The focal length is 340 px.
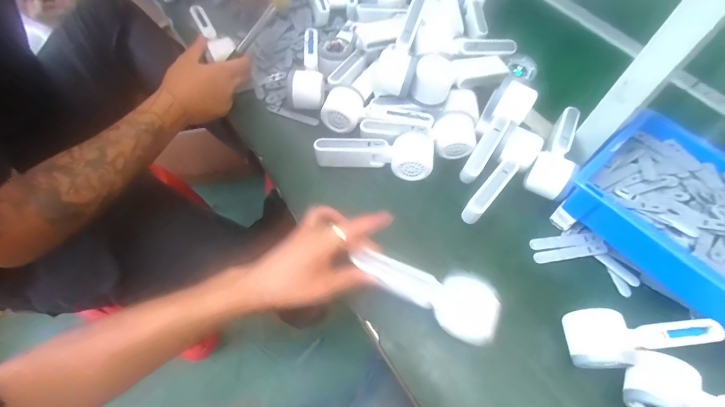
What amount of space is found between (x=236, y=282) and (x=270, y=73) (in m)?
0.39

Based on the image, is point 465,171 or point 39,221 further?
point 465,171

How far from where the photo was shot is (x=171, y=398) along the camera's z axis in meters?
0.98

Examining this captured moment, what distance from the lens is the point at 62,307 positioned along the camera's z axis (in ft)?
1.72

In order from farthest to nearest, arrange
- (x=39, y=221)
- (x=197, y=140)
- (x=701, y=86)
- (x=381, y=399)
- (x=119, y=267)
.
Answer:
(x=197, y=140)
(x=701, y=86)
(x=119, y=267)
(x=381, y=399)
(x=39, y=221)

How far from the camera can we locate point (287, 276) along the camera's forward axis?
35.9cm

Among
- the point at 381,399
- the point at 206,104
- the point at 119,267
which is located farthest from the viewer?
the point at 119,267

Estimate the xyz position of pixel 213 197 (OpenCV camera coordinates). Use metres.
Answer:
(-0.538, -0.021, 1.231)

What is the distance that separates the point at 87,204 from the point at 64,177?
4.1 cm

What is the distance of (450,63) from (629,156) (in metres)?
0.28

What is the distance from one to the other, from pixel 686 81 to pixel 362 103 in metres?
0.62

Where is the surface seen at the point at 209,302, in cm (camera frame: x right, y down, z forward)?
(-15.7, 10.1, 34.9)

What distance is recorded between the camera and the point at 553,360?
0.38 meters

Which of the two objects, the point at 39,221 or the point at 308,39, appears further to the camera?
the point at 308,39

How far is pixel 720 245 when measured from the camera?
39.0 centimetres

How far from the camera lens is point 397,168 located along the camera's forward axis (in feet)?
1.57

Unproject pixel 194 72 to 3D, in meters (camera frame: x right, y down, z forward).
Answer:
(-0.240, -0.188, 0.489)

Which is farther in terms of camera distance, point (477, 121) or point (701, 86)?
point (701, 86)

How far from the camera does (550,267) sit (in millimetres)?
440

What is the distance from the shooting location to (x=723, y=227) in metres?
0.39

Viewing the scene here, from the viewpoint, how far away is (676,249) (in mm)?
368

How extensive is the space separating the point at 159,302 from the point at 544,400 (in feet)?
1.36

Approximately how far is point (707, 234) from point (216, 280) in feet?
1.82
